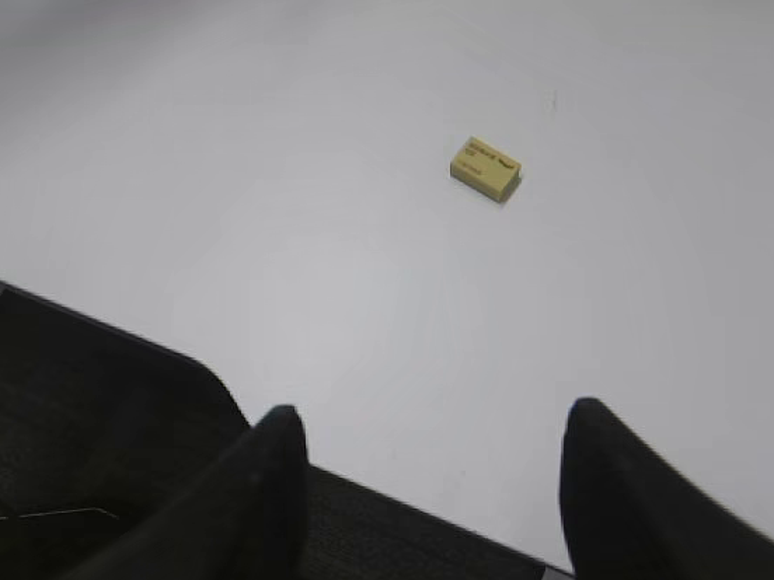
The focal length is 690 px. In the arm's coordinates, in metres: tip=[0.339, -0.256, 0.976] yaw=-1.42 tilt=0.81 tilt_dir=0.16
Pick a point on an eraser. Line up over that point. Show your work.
Eraser: pixel (487, 166)
Where the gripper would land: (431, 574)
Error right in the image ≈ 0.029 m
Error up in the image ≈ 0.184 m
Image right, in the arm's axes = (cos(yaw), sin(yaw)) = (cos(-1.42), sin(-1.42)) = (0.150, -0.989)
Image up, in the arm's axes = (-sin(yaw), cos(yaw)) = (0.989, 0.150)
Move = error right × image right + error up × image up = 0.029 × (0.150, -0.989) + 0.184 × (0.989, 0.150) = (0.186, -0.001) m
Target = tip + move = (0.339, -0.256) + (0.186, -0.001) = (0.525, -0.257) m
Distance to move = √(0.186² + (-0.001)²) = 0.186 m
Already lined up (within 0.02 m)? 0.186 ≥ 0.02, so no
